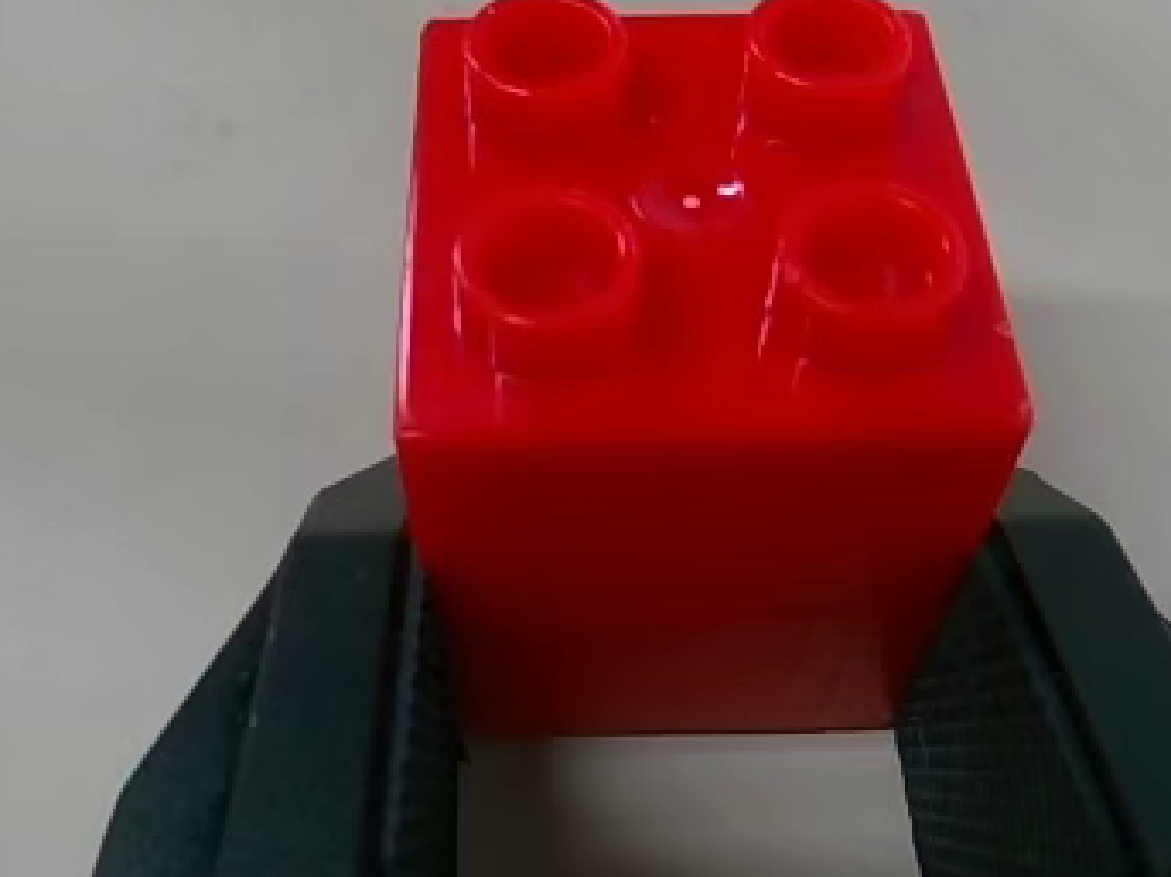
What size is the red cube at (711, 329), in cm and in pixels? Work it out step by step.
Actual span ≈ 4.6 cm
Edges: (706, 13), (718, 726)
Span in the image = √((718 - 706)² + (726 - 13)²) = 713 px
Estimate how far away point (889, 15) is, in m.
0.08
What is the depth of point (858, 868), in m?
0.09
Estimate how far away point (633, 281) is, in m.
0.07
